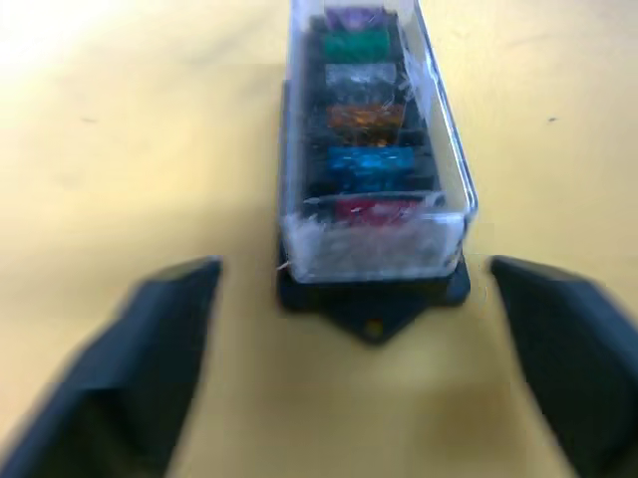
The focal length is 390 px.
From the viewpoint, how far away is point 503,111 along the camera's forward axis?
0.490 feet

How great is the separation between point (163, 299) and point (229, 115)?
0.104 metres

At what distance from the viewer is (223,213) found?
0.128m

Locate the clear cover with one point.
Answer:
(375, 234)

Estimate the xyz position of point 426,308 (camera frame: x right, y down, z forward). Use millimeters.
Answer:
(29, 19, 105)

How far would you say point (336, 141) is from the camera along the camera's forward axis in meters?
0.101

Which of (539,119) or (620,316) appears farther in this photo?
(539,119)

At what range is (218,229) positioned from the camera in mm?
125

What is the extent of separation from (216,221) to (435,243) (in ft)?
0.233

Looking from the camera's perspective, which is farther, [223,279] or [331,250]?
[223,279]

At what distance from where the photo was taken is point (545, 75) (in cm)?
16.0

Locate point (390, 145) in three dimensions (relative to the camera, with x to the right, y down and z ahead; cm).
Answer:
(1.8, -2.4, 10.0)

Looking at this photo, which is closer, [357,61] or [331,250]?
[331,250]

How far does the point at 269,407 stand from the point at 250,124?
0.340 feet

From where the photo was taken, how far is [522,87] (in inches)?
6.16

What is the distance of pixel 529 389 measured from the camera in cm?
7.8

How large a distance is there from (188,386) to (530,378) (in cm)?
6.8

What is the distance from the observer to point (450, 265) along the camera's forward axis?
0.301ft
